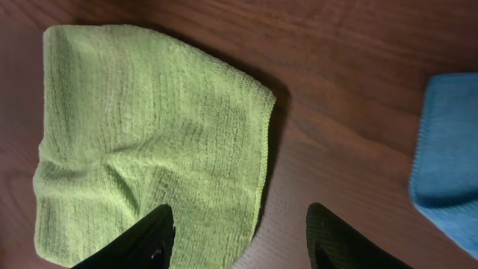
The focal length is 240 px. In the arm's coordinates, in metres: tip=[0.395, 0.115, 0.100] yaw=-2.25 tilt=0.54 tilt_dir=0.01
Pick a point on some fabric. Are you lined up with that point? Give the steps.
Fabric: pixel (444, 186)
Where the gripper would land: (285, 173)
Error right in the image ≈ 0.104 m
Error up in the image ≈ 0.000 m
Image right, in the arm's axes = (cos(yaw), sin(yaw)) = (cos(-2.25), sin(-2.25)) = (-0.628, -0.778)
Image up, in the arm's axes = (-sin(yaw), cos(yaw)) = (0.778, -0.628)
Move = error right × image right + error up × image up = 0.104 × (-0.628, -0.778) + 0.000 × (0.778, -0.628) = (-0.065, -0.081) m
Target = tip + move = (0.395, 0.115) + (-0.065, -0.081) = (0.330, 0.034) m
Length of the move = √((-0.065)² + (-0.081)²) = 0.104 m
Lined up (within 0.02 m)? 0.104 ≥ 0.02, so no
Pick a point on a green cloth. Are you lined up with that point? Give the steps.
Green cloth: pixel (158, 114)
Where the gripper would land: (285, 173)
Error right in the image ≈ -0.124 m
Error up in the image ≈ 0.049 m
Image right, in the arm's axes = (cos(yaw), sin(yaw)) = (cos(-2.25), sin(-2.25)) = (-0.628, -0.778)
Image up, in the arm's axes = (-sin(yaw), cos(yaw)) = (0.778, -0.628)
Move = error right × image right + error up × image up = -0.124 × (-0.628, -0.778) + 0.049 × (0.778, -0.628) = (0.116, 0.066) m
Target = tip + move = (0.395, 0.115) + (0.116, 0.066) = (0.511, 0.181) m
Length of the move = √(0.116² + 0.066²) = 0.133 m
Lined up (within 0.02 m)? 0.133 ≥ 0.02, so no
